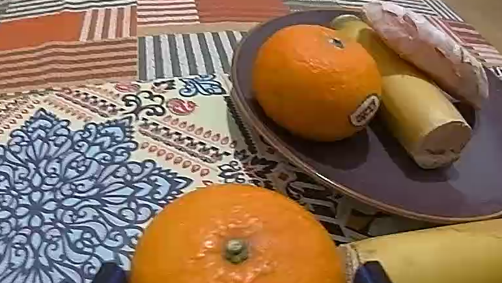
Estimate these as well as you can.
In this photo, which edge of the small orange located at <315, 81> faces toward the long yellow fruit located at <456, 270>: left or right? right
If your gaze crosses the photo side to side and lands on the small orange located at <315, 81> later than the long yellow fruit located at <456, 270>, which edge is it heading toward, left or right? left
For someone looking through this camera's viewfinder, is the purple plate located at <493, 178> on their left or right? right
